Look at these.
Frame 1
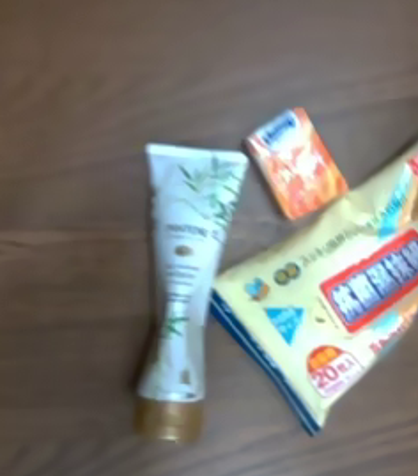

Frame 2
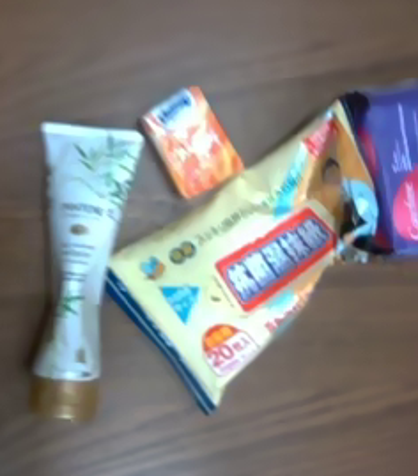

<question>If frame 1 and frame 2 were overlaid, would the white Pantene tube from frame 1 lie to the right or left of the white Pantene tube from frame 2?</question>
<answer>right</answer>
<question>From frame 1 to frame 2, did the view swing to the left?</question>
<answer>no</answer>
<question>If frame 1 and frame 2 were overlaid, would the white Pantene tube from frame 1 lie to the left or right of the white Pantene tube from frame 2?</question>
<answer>right</answer>
